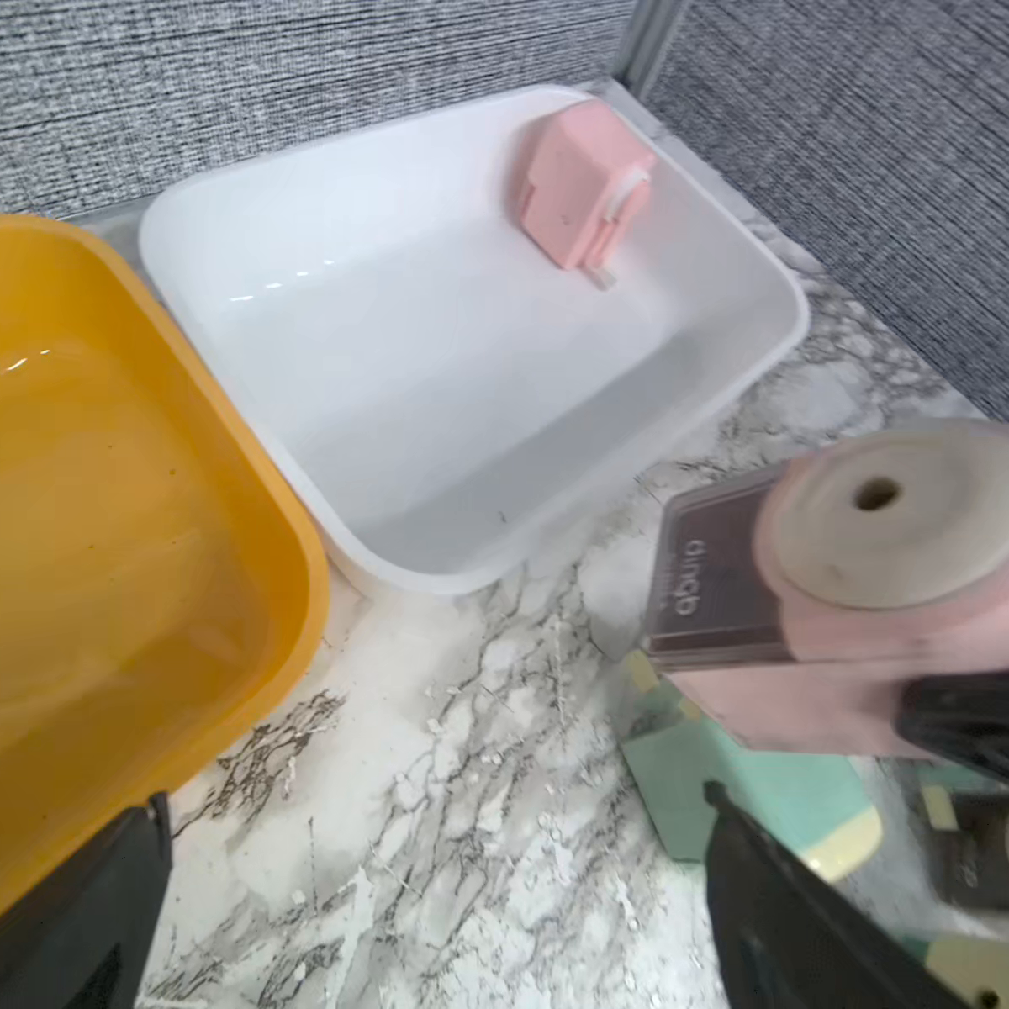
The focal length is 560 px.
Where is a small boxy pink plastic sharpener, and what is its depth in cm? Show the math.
Position in the image: (586, 183)
Opposite edges: (533, 154), (632, 215)
Span in the image = √((632 − 533)² + (215 − 154)²) = 116 px
Physical span ≈ 7.6 cm
Depth = focal length × physical span ÷ span in the image = 560 × 7.6 ÷ 116 = 36.7 cm
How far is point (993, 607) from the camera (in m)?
0.092
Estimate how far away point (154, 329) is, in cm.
23.8
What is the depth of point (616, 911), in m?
0.247
